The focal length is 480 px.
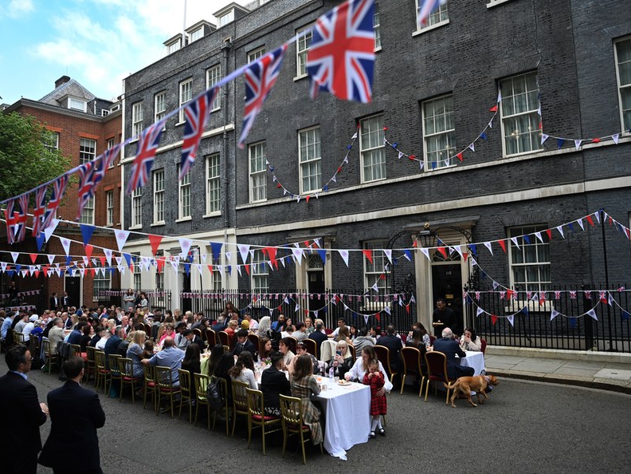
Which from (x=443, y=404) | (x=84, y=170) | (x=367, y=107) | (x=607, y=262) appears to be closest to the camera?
(x=84, y=170)

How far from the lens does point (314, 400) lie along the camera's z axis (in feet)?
22.6

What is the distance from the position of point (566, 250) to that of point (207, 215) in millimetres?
15575

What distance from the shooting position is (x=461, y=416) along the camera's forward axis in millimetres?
8161

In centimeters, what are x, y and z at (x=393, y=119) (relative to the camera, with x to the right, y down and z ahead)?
(270, -405, 1648)

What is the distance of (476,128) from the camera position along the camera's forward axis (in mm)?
14595

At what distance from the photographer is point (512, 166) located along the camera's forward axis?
13.7 metres

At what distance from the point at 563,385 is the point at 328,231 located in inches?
390

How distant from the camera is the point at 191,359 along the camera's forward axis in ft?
28.5

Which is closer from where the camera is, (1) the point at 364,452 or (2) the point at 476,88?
(1) the point at 364,452

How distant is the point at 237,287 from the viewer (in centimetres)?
2157

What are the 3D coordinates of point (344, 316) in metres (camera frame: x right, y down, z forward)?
(1.04, 2.82, 17.07)

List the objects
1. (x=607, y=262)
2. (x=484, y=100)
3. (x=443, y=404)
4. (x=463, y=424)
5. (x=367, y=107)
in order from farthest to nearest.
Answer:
(x=367, y=107), (x=484, y=100), (x=607, y=262), (x=443, y=404), (x=463, y=424)

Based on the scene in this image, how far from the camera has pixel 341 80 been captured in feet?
12.4

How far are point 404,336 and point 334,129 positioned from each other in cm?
833

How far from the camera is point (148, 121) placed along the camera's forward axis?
85.6 feet

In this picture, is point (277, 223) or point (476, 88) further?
point (277, 223)

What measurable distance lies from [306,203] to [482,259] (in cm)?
745

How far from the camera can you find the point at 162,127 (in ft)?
16.1

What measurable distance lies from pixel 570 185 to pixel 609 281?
2.65 meters

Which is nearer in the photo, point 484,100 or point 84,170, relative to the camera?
point 84,170

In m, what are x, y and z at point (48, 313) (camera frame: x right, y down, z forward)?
(-9.35, 2.66, 16.92)

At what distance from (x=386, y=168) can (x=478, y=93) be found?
12.3 feet
